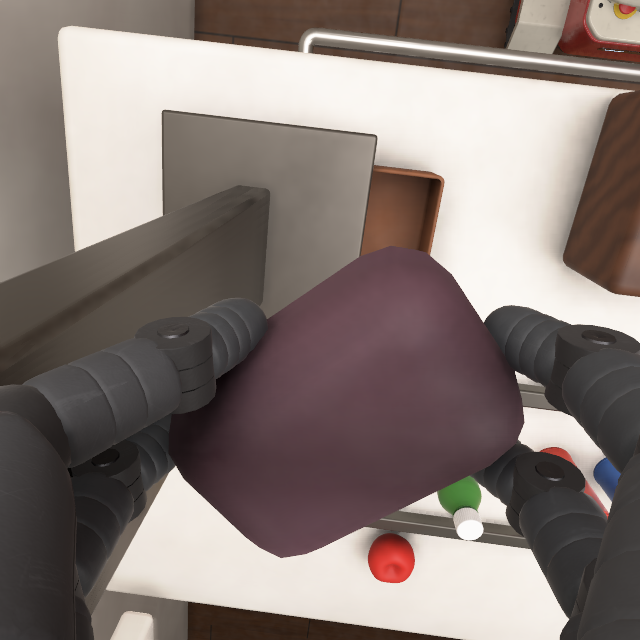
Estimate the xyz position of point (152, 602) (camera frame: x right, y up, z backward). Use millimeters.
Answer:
(-516, -870, -1453)

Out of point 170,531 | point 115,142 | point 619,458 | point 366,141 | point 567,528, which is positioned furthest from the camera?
point 170,531

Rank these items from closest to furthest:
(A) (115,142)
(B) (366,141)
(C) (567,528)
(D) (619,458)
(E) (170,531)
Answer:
(D) (619,458)
(C) (567,528)
(B) (366,141)
(A) (115,142)
(E) (170,531)

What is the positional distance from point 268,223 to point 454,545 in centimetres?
46.0

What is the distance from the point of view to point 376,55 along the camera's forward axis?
46.83 inches

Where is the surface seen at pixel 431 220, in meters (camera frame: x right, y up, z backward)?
(0.096, 0.086, -0.407)

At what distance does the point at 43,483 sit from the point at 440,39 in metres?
1.360

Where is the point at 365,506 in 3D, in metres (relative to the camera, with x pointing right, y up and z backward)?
(0.011, -0.047, -0.118)

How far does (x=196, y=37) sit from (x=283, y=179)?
3.478 feet

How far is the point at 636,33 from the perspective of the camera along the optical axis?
938 millimetres

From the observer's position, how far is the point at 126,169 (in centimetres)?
44.7

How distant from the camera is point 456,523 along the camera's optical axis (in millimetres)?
429

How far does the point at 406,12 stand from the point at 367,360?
4.304 ft

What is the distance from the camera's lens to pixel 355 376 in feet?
0.338

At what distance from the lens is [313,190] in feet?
1.247

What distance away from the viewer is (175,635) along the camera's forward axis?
5.906 ft

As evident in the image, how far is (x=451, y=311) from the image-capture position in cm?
10.3

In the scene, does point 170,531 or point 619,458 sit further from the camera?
point 170,531

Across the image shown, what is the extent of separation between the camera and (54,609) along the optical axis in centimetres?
4.8

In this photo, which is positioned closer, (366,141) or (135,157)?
(366,141)

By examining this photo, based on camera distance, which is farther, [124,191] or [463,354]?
[124,191]

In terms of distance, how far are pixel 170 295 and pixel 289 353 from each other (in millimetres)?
85

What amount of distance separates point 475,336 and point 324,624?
2215mm
